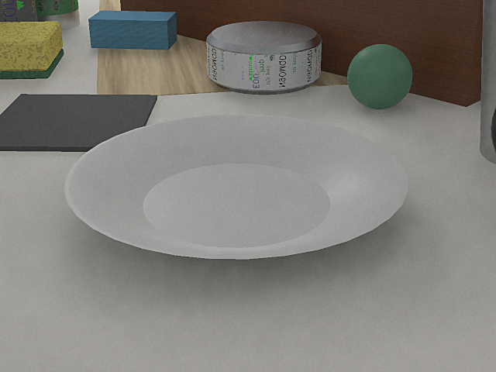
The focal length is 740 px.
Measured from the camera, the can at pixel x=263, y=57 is 0.51 m away.
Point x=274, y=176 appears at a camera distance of 0.39 m.
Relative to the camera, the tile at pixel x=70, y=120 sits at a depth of 0.47 m.
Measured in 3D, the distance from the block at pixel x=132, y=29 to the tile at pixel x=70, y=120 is 0.18 m.
